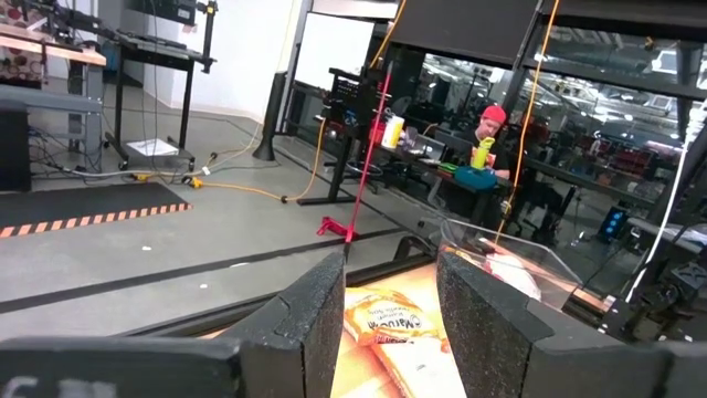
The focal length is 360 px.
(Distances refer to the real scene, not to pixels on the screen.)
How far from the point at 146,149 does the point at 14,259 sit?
137.6cm

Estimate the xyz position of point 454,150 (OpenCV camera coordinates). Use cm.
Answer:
(62.8, -33.2, 230.0)

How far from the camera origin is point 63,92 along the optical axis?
235.5 centimetres

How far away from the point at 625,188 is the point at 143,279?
3.522m

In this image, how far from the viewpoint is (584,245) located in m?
3.145

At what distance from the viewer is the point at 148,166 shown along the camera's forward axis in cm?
268.4

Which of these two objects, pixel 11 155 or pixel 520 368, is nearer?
pixel 520 368

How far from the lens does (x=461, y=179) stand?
197.4 centimetres

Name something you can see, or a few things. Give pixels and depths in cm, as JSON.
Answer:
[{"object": "table", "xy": [429, 163], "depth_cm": 211.1}]

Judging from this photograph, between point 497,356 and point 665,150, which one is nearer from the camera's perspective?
point 497,356

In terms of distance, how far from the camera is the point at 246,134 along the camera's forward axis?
4.298m

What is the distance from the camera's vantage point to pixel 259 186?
3004 millimetres

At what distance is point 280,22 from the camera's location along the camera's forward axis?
3.982 meters

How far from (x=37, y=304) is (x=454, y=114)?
328.6cm

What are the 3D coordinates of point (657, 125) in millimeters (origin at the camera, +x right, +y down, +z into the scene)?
(2358, -603, 2770)

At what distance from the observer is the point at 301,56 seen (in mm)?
3770

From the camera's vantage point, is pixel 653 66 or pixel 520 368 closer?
pixel 520 368

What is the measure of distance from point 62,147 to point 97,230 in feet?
3.590
